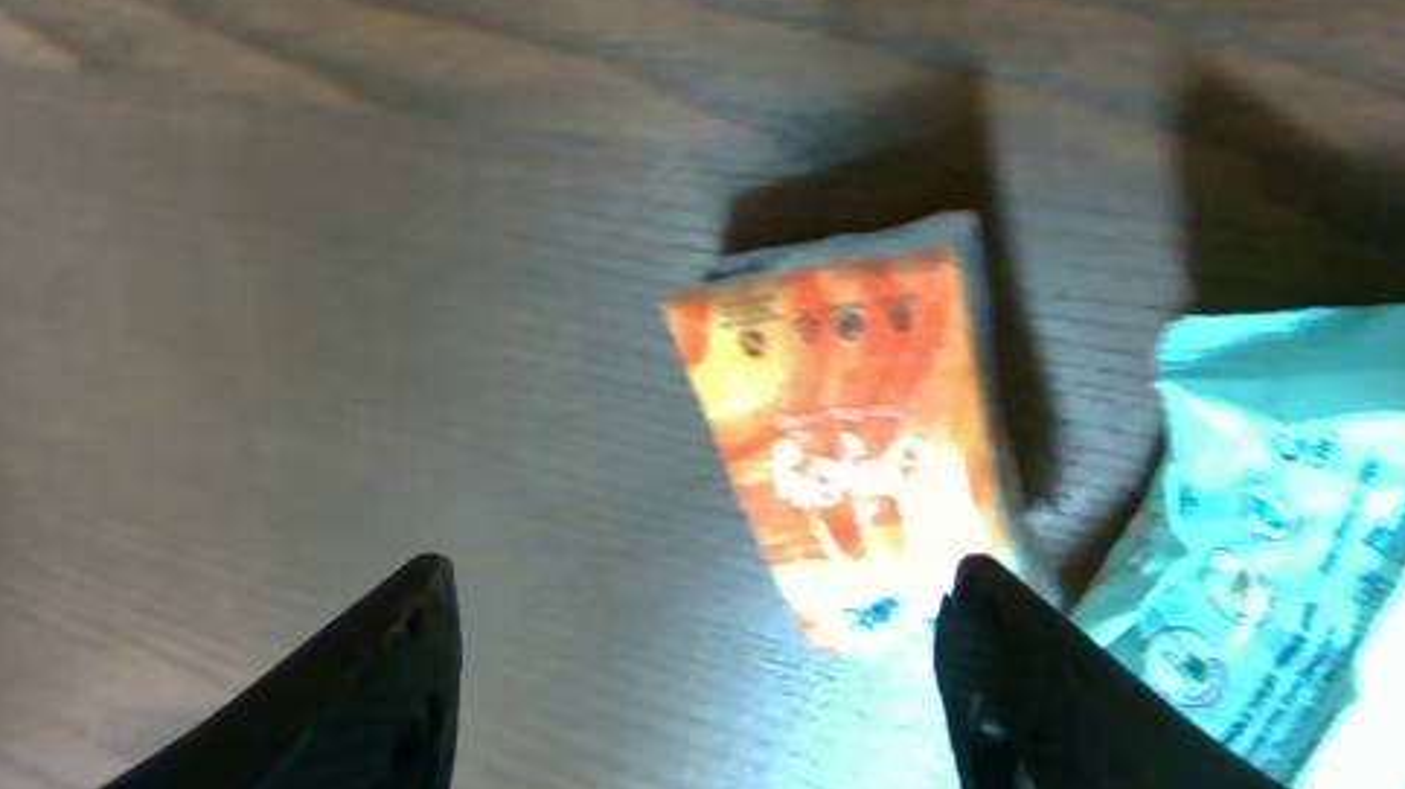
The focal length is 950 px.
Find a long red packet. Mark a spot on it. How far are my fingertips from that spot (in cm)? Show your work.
Where the fingertips would meet: pixel (686, 606), depth ≈ 9.5 cm
Long red packet: pixel (827, 333), depth ≈ 14.7 cm
Forward = object depth − fingertip depth = 14.7 − 9.5 = 5.2 cm
Right of the fingertips ≈ 2.1 cm
Down from the fingertips ≈ -2.4 cm
Straight-line distance = √(forward² + right² + down²) = √(5.2² + 2.1² + (-2.4)²) = 6.1 cm
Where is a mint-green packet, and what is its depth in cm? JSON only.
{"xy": [1351, 595], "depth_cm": 13.1}
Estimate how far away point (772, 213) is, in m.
0.177
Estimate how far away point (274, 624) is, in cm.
26.0
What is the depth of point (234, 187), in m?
0.211
